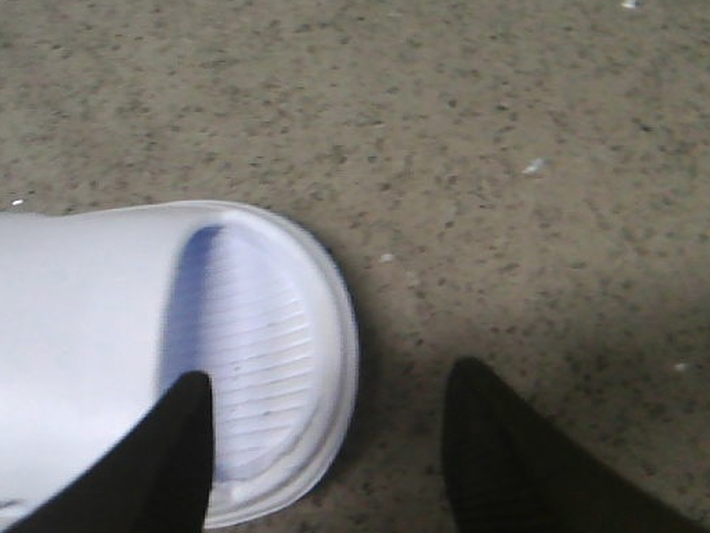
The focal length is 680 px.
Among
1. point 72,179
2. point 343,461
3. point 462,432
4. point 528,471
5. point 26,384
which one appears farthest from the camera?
point 72,179

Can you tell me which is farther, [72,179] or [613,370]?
[72,179]

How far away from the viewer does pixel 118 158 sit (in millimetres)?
260

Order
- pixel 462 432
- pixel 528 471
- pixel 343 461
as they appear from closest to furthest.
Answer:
1. pixel 528 471
2. pixel 462 432
3. pixel 343 461

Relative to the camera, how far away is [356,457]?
19.7cm

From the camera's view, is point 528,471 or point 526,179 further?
point 526,179

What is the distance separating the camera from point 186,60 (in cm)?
27.2

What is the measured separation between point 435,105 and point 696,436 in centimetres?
12.8

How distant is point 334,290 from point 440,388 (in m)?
0.042

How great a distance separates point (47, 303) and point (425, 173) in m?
0.122

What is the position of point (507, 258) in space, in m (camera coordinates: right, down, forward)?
(0.046, -0.003, 0.208)

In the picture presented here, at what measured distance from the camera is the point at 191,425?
9.6cm

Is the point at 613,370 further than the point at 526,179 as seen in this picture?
No

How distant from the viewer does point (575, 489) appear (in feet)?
0.252

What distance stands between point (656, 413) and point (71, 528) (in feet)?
0.510

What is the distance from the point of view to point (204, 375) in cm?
10.8

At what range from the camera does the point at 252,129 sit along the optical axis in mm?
250

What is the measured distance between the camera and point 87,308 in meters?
0.182

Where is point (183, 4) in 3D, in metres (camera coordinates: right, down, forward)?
(-0.074, -0.112, 0.284)

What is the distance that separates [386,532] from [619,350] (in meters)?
0.080

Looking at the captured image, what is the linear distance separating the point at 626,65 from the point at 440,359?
4.51 inches

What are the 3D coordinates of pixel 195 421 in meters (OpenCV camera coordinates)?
(-0.023, 0.022, 0.098)

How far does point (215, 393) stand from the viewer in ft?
0.652
